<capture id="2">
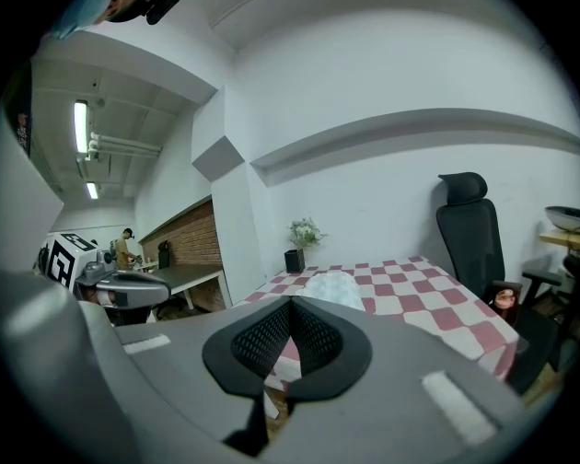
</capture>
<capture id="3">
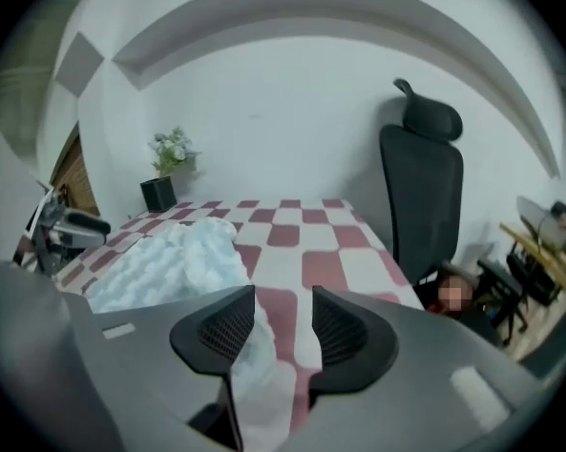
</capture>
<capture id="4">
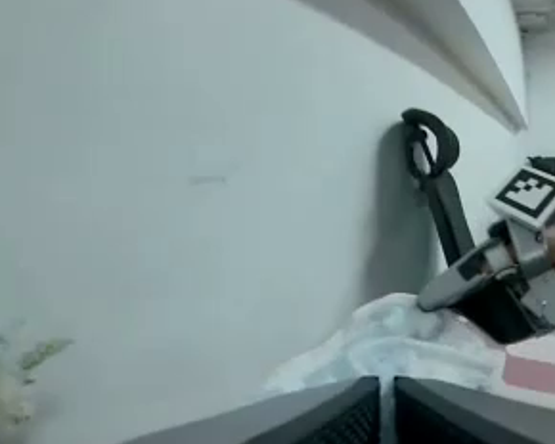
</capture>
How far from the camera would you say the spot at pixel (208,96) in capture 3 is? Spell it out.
Thirty-seven centimetres.
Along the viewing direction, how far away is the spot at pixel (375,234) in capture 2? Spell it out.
Seventy centimetres.
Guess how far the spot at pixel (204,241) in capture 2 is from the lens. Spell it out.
One hundred forty-six centimetres.
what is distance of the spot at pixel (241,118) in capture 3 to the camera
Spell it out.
Forty-one centimetres.
